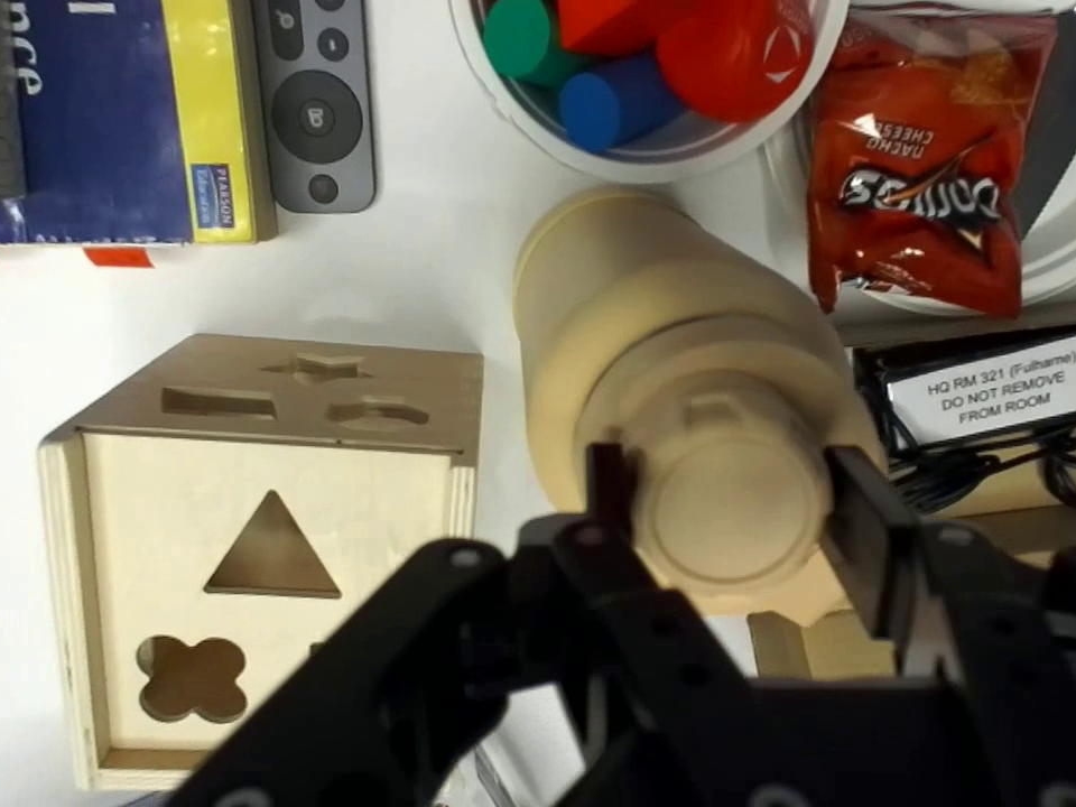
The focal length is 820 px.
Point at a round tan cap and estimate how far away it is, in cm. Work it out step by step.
Position in the image: (732, 497)
Edge pixels: (719, 373), (741, 593)
Span in the image = sqrt((741 - 719)**2 + (593 - 373)**2) = 221 px
Actual span ~ 4.3 cm
Depth = focal length * actual span / span in the image = 820 * 4.3 / 221 = 16.0 cm
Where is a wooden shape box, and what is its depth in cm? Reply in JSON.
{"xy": [254, 478], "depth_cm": 28.7}
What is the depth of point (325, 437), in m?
0.293
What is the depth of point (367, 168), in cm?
37.3
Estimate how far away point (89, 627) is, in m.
0.292
